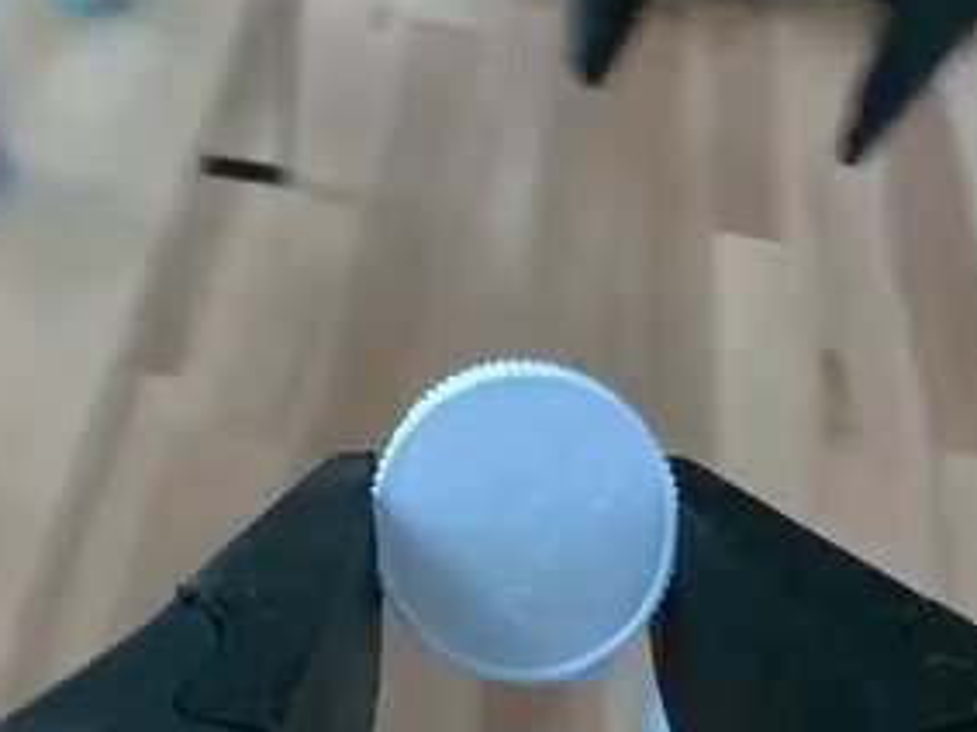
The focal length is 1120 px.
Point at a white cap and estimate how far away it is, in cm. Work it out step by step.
Location: (526, 478)
Opposite edges: (526, 364), (526, 681)
Span in the image = 681 - 364 = 317 px
Actual span ≈ 2.7 cm
Depth = focal length · actual span / span in the image = 1120 · 2.7 / 317 = 9.5 cm
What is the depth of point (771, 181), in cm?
55.0
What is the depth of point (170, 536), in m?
0.412
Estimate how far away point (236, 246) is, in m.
0.493
